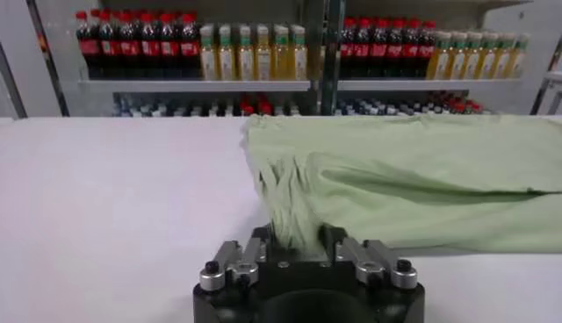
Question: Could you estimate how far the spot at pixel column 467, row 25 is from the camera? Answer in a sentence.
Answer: Measured from the camera, the spot at pixel column 467, row 25 is 47.6 inches away.

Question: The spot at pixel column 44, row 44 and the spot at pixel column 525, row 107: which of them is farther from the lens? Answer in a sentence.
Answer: Of the spot at pixel column 44, row 44 and the spot at pixel column 525, row 107, the more remote from the camera is the spot at pixel column 525, row 107.

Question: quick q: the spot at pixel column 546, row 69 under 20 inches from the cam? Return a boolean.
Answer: False

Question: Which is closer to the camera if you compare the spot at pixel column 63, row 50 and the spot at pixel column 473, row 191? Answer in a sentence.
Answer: Comparing the spot at pixel column 63, row 50 and the spot at pixel column 473, row 191, the smaller distance from the camera belongs to the spot at pixel column 473, row 191.

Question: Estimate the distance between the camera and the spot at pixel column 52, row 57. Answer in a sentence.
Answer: The distance from the camera to the spot at pixel column 52, row 57 is 38.3 inches.

